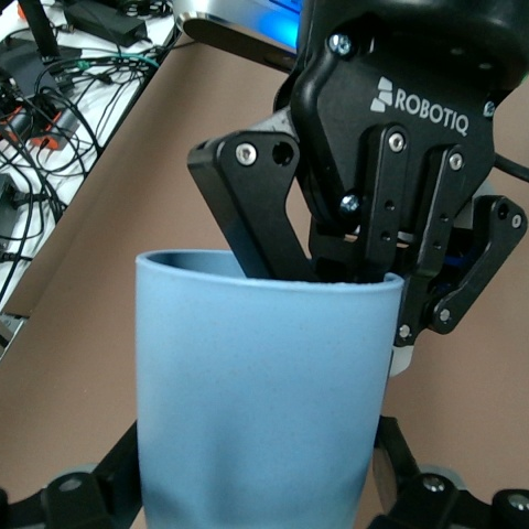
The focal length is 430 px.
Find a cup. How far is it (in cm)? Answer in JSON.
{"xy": [258, 397], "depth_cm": 10.0}
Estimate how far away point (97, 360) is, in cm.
56.7
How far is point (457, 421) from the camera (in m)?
0.565
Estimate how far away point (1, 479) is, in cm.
47.9
